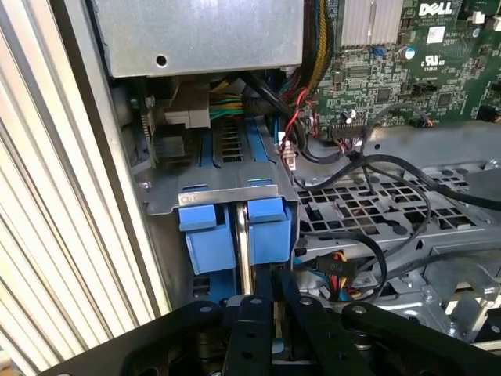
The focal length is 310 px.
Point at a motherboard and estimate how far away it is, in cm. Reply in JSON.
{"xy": [425, 54], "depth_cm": 25.0}
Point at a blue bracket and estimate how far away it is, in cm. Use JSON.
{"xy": [270, 221], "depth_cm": 14.8}
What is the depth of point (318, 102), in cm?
26.1
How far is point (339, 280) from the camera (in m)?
0.166
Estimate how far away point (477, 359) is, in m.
0.074
